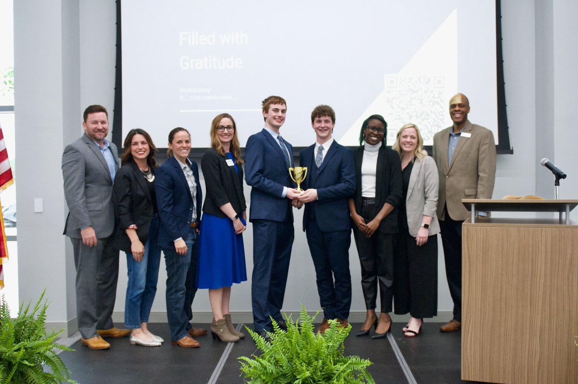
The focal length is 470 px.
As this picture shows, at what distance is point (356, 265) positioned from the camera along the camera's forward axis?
14.0ft

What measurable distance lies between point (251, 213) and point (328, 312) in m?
0.96

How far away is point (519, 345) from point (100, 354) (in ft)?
8.60

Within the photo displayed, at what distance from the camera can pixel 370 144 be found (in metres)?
3.48

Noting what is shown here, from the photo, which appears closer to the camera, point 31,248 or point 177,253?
point 177,253

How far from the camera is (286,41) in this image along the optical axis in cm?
417

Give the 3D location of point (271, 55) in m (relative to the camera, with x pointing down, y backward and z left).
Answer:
(-1.21, -4.18, 0.15)

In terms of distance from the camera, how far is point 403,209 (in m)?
3.55

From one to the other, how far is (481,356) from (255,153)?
75.1 inches

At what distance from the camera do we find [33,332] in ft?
6.95

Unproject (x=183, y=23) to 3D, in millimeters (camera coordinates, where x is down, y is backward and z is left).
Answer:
(-1501, -4195, 944)

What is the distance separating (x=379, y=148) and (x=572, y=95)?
1.75 m

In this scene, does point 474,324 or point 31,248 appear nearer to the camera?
point 474,324

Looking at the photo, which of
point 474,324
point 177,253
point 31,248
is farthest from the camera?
point 31,248

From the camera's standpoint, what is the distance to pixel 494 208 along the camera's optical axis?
274 centimetres

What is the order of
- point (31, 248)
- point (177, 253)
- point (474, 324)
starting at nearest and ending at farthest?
point (474, 324) → point (177, 253) → point (31, 248)

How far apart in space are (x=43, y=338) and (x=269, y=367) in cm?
121

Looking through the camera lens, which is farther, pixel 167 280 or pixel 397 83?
pixel 397 83

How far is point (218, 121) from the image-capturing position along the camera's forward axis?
3.34 metres

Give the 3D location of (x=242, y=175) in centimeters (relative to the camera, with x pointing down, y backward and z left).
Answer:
(-12, -349, 35)

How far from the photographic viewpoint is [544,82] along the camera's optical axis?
400 centimetres

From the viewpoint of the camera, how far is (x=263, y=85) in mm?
4176

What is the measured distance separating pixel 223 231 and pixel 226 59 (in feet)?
5.57
